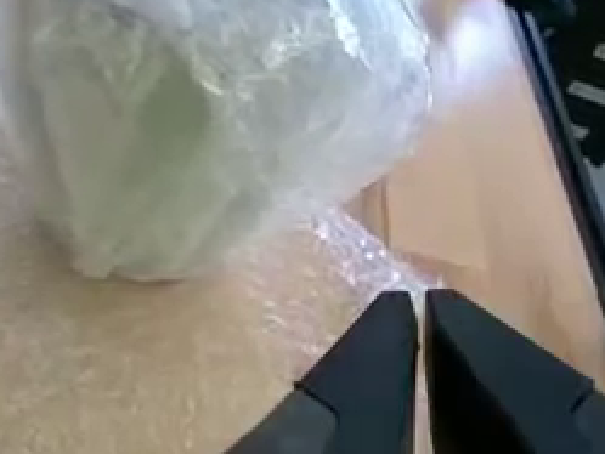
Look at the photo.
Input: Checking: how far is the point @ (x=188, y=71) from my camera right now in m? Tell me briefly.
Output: Estimated at 0.172 m.
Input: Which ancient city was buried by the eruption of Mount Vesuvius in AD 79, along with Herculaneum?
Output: Pompeii was buried by that eruption.
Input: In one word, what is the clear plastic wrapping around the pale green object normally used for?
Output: Protection
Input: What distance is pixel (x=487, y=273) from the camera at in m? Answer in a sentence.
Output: The depth is 0.325 m.
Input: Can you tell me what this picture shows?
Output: A pale green object wrapped in clear plastic sits on a light wooden surface, with a dark two-fingered gripper in front of it.
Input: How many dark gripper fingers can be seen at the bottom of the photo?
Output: Two fingers
